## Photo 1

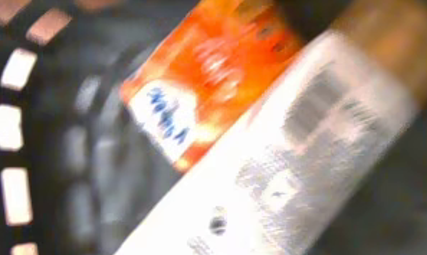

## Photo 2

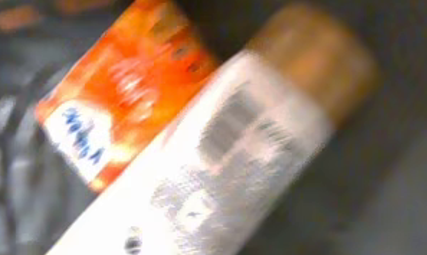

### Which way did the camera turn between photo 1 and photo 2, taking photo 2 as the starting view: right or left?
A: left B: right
A

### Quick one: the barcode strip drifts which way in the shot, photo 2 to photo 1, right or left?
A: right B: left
A

